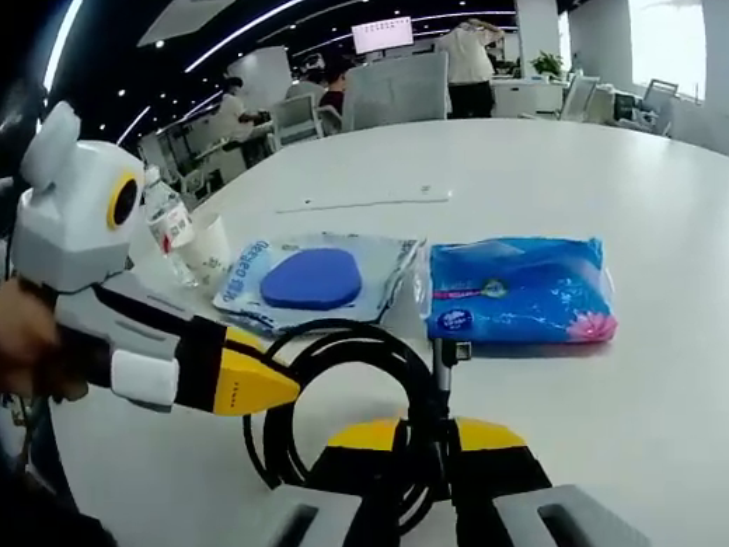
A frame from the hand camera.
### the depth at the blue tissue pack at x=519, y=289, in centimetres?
Approx. 18.8 centimetres.

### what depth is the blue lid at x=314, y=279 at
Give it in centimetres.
Approx. 28.4 centimetres.

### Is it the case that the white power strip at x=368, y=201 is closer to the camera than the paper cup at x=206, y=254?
No.

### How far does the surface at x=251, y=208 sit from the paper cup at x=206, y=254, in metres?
Approx. 0.293 metres.

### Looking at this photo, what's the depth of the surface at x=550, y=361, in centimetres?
Approx. 16.4 centimetres.

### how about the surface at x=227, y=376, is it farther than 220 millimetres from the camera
No.

